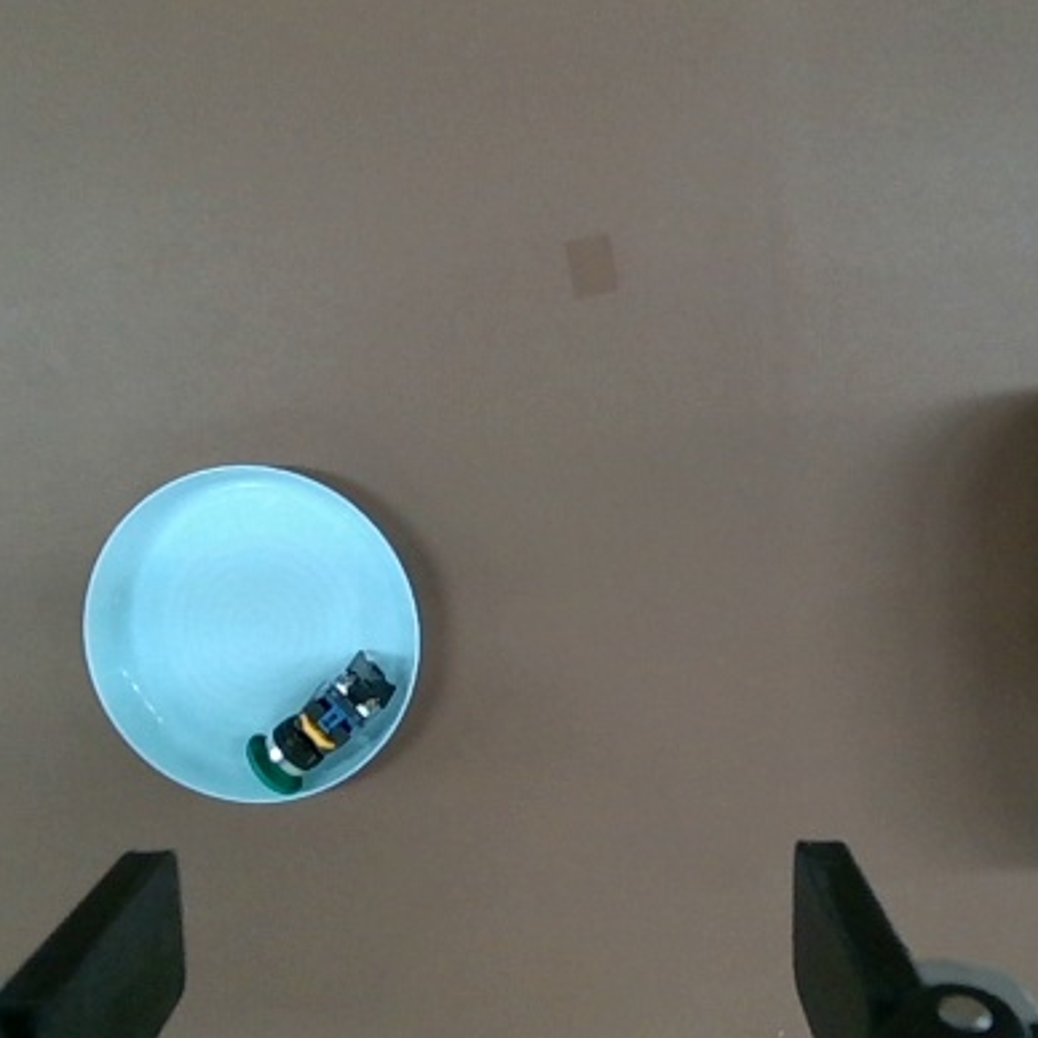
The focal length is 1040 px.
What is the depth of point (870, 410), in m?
0.539
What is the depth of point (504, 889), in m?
0.576
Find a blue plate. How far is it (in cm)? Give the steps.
Position in the image: (239, 587)
Edges: (251, 466), (251, 801)
Size in the image = 801 - 466 = 335 px
Physical size: about 18.3 cm
Distance from the camera = focal length * physical size / size in the image = 1040 * 18.3 / 335 = 56.8 cm
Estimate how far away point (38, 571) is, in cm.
58.1
